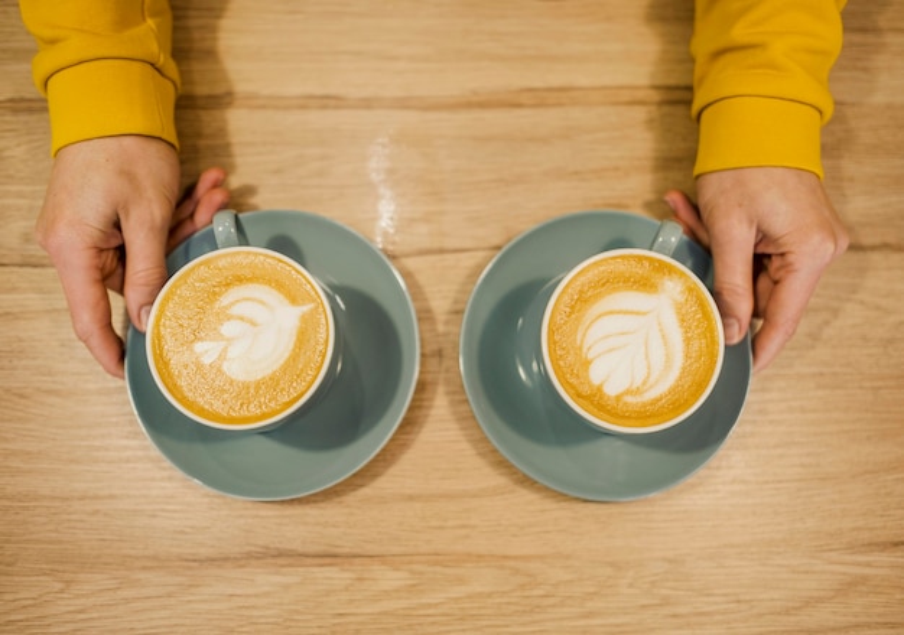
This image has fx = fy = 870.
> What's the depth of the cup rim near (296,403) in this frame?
about 424 mm
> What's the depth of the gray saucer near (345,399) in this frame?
about 460 mm
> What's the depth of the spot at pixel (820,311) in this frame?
about 500 mm
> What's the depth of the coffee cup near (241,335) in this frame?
about 439 mm
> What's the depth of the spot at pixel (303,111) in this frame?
about 508 mm
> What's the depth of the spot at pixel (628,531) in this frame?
about 472 mm
